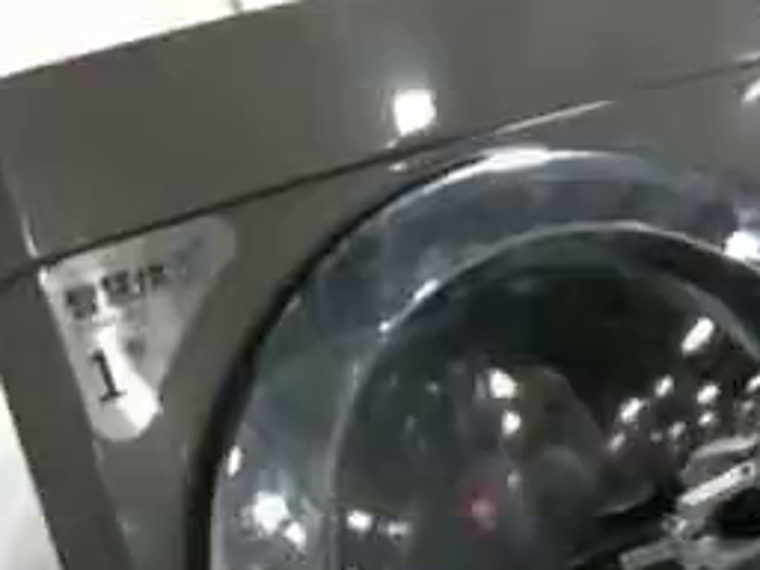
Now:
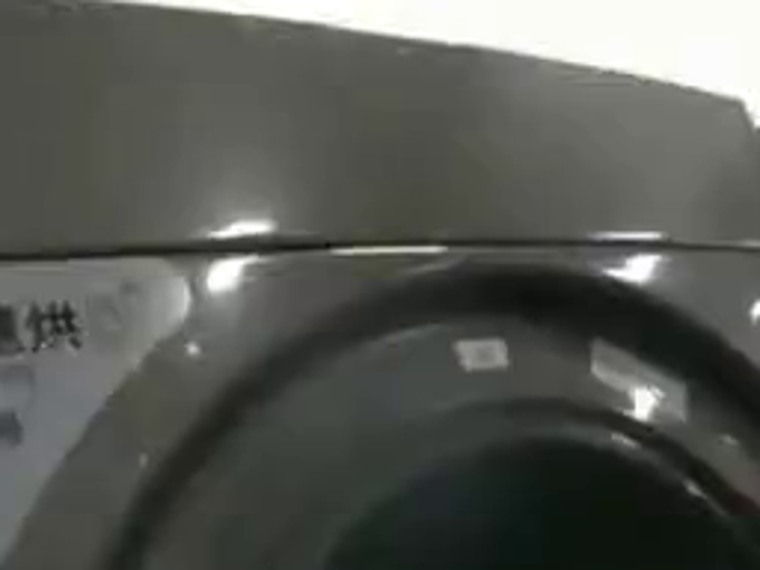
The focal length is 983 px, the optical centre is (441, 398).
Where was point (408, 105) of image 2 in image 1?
[389, 38]
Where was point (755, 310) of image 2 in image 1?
[737, 124]
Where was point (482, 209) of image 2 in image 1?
[460, 107]
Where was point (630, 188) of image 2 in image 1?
[603, 44]
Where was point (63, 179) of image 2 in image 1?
[143, 176]
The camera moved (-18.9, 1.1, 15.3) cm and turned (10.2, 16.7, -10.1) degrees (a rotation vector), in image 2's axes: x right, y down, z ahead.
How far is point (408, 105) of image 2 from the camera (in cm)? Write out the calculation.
In image 1: (389, 38)
Lens distortion: small
With the camera's turn undone = (389, 38) rotated by (-10.2, -16.7, 10.1) degrees = (150, 185)
Disparity in x = 150 − 408 = -258 px
Pixels from centre = 150 − 441 = -291 px
Depth = (focal length × move right − pixels from centre × move ahead) / disparity = (983 × (-18.9) − (-291) × 15.3) / (-258) = (-18578.7 − (-4452.3)) / (-258) = -14126.4 / (-258) = 54.8 cm
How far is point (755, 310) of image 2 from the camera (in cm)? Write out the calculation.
In image 1: (737, 124)
Lens distortion: small
With the camera's turn undone = (737, 124) rotated by (-10.2, -16.7, 10.1) degrees = (464, 341)
Disparity in x = 464 − 755 = -291 px
Pixels from centre = 464 − 441 = 23 px
Depth = (focal length × move right − pixels from centre × move ahead) / disparity = (983 × (-18.9) − 23 × 15.3) / (-291) = (-18578.7 − 351.9) / (-291) = -18930.6 / (-291) = 65.1 cm
